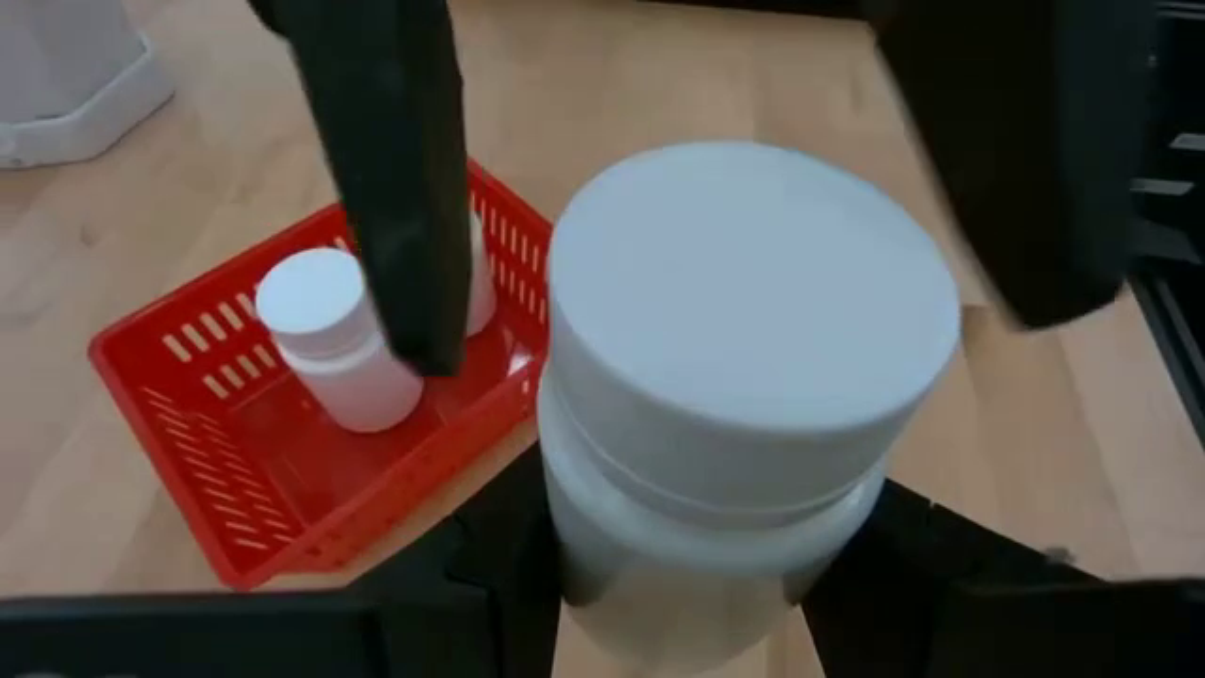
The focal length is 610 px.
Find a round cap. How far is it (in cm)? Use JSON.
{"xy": [750, 283], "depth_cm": 4.9}
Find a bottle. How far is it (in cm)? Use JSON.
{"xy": [315, 311], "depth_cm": 19.3}
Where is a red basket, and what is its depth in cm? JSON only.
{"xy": [290, 488], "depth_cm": 23.3}
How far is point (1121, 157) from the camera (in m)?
0.050
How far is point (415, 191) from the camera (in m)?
0.052
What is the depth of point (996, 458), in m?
0.249
